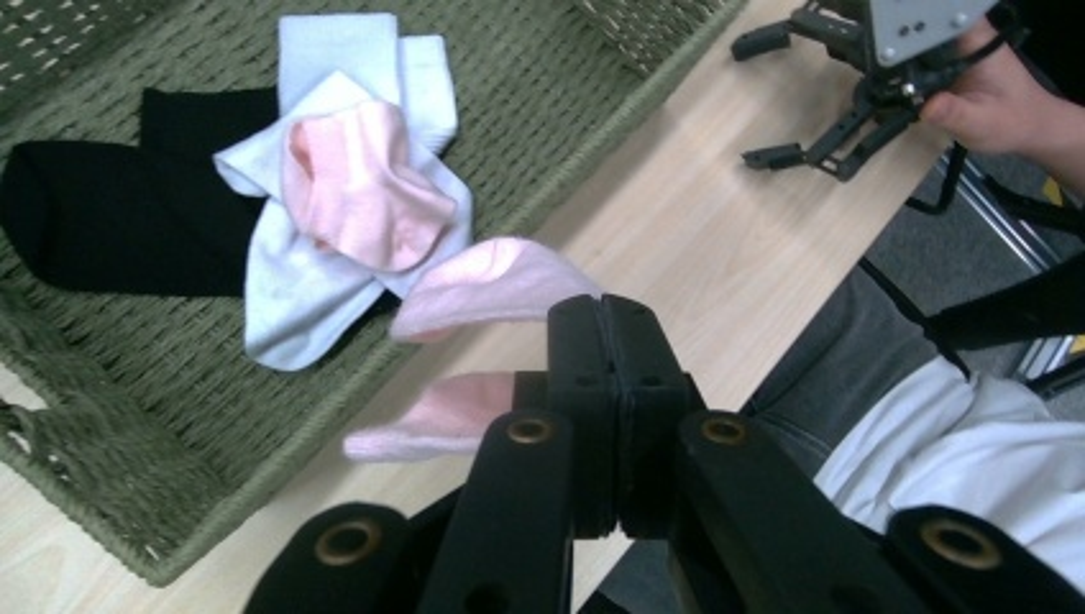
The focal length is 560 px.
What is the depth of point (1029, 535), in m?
0.394
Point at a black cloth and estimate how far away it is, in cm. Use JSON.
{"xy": [126, 221], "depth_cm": 30.1}
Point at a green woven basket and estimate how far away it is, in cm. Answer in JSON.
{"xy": [175, 431], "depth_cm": 30.6}
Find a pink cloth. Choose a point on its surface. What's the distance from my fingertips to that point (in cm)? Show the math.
Where the fingertips would meet: at (590, 344), depth ≈ 11.4 cm
Pink cloth: at (367, 205), depth ≈ 29.3 cm
Ahead = object depth − fingertip depth = 29.3 − 11.4 = 17.9 cm
Right of the fingertips ≈ -10.3 cm
Down from the fingertips ≈ -6.1 cm
Distance = √(ahead² + right² + down²) = √(17.9² + (-10.3)² + (-6.1)²) = 21.5 cm
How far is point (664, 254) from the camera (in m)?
0.392
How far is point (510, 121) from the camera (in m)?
0.370
